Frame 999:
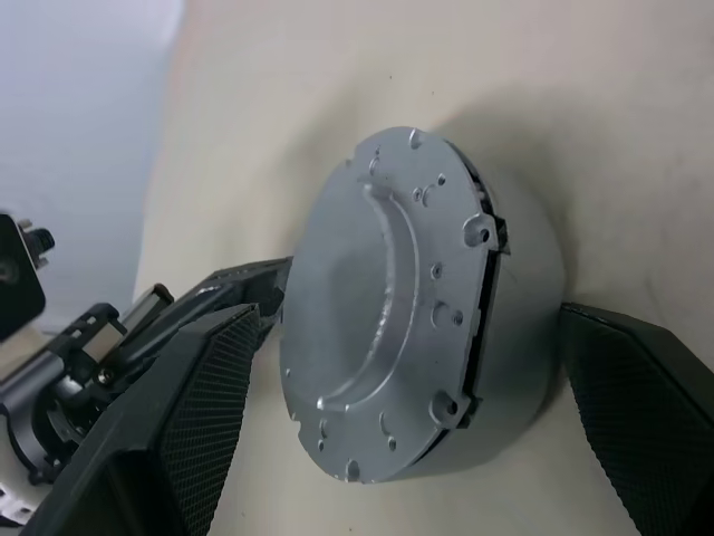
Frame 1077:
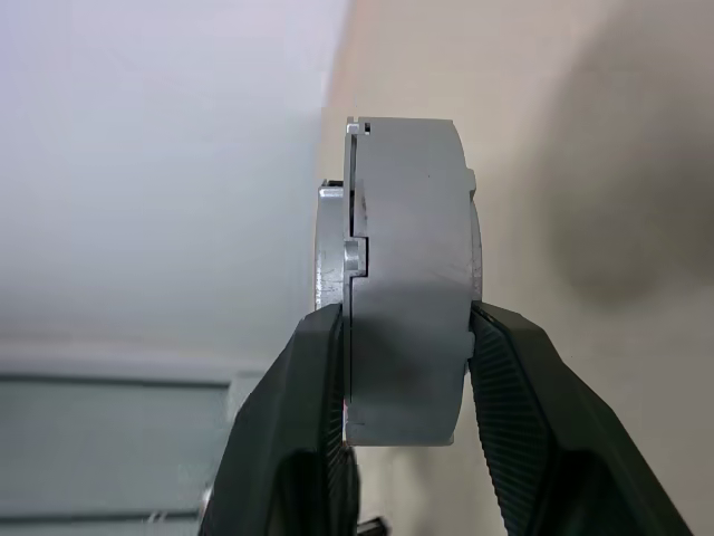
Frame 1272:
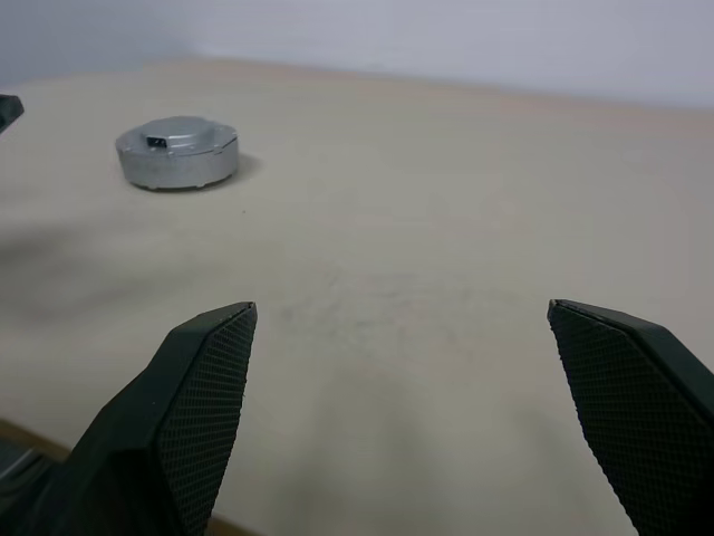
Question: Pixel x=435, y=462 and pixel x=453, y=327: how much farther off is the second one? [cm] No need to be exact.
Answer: approx. 6 centimetres

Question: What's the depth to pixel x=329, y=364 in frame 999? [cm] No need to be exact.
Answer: approx. 12 centimetres

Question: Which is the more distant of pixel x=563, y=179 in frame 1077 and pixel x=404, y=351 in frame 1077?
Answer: pixel x=563, y=179 in frame 1077

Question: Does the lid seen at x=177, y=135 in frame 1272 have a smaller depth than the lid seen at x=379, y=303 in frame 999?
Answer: no

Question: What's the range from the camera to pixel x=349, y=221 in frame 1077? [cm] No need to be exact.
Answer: approx. 9 centimetres

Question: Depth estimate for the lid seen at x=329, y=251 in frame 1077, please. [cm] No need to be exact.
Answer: approx. 10 centimetres

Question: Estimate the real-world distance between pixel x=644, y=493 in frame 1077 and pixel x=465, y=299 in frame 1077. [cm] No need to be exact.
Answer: approx. 4 centimetres

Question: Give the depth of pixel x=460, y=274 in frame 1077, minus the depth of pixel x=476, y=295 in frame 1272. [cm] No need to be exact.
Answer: -14 centimetres

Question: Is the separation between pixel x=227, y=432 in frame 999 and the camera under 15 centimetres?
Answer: yes

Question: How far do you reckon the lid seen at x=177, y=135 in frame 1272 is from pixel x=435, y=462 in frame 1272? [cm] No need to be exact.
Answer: approx. 30 centimetres

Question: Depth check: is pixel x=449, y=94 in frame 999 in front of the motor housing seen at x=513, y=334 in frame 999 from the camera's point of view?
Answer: no

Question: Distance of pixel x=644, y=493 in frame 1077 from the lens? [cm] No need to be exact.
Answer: approx. 6 centimetres

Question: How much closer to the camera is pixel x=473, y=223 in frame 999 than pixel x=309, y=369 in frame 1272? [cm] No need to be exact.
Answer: 10 centimetres

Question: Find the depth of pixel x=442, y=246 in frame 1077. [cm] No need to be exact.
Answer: approx. 9 centimetres

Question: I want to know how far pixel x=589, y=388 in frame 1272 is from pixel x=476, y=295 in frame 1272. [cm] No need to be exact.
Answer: approx. 14 centimetres

